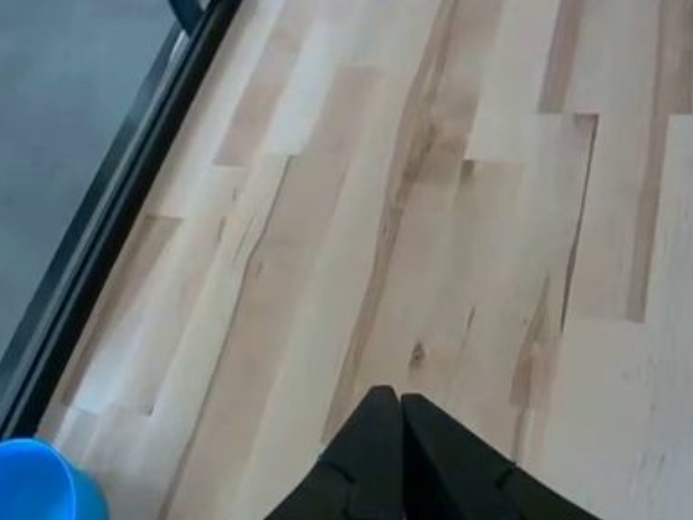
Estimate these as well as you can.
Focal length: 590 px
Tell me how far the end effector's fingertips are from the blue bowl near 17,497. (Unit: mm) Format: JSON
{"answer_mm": 400}
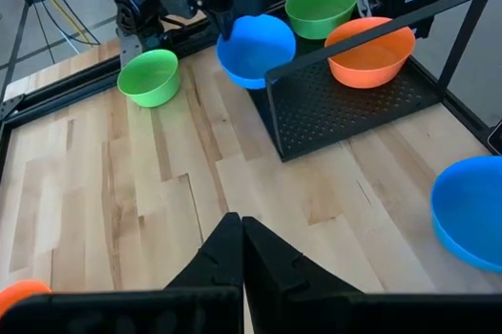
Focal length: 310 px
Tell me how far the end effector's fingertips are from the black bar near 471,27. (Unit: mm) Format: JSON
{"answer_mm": 383}
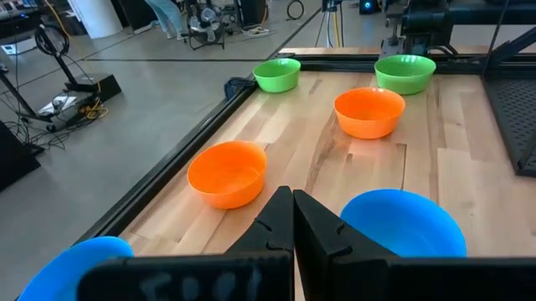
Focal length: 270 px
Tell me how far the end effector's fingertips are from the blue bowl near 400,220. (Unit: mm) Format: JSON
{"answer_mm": 263}
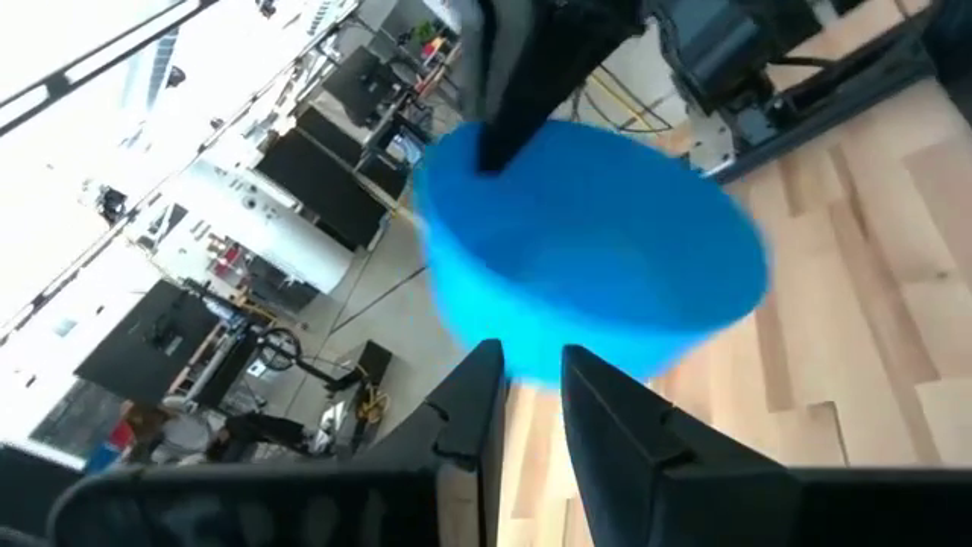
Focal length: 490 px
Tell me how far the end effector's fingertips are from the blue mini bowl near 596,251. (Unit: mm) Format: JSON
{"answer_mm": 114}
